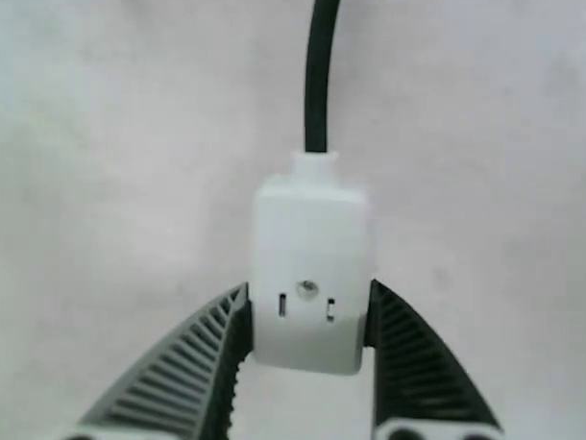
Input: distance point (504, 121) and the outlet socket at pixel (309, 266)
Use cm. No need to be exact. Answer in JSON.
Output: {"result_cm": 7}
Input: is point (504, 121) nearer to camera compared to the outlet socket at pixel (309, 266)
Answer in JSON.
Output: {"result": false}
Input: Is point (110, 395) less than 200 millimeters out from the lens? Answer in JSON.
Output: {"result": true}
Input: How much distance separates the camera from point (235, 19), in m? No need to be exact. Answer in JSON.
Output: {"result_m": 0.12}
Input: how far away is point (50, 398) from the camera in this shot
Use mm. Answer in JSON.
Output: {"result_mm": 169}
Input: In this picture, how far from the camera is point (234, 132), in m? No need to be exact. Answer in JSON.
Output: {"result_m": 0.13}
